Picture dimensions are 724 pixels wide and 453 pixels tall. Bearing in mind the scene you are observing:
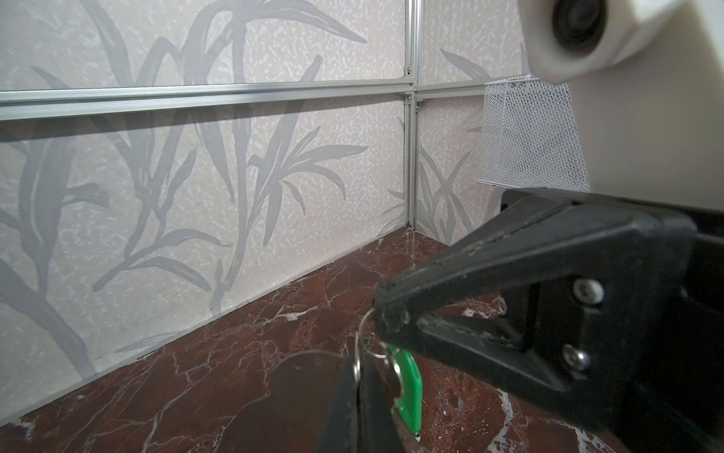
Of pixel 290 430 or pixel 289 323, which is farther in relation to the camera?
pixel 289 323

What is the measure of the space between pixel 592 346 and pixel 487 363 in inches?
1.18

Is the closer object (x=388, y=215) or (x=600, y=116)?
(x=600, y=116)

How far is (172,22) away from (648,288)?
582mm

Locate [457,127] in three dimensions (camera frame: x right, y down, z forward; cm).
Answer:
(25.2, -23.9, 65.9)

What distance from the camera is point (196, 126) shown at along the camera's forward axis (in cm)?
44.8

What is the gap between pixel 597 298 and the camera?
0.237 feet

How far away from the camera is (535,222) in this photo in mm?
89

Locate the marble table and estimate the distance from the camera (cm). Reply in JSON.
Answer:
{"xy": [219, 384], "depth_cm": 39.5}

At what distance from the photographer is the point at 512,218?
9.8 centimetres

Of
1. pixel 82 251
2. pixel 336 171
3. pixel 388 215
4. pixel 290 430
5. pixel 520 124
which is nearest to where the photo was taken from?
pixel 290 430

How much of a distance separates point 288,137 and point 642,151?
0.558m

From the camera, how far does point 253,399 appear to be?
0.371m

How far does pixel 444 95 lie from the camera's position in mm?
636

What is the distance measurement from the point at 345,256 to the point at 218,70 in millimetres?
463

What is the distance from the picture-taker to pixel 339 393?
0.073 metres

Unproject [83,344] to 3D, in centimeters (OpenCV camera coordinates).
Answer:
(-47.2, 18.9, 43.0)

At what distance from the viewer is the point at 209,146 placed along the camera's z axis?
1.538 ft
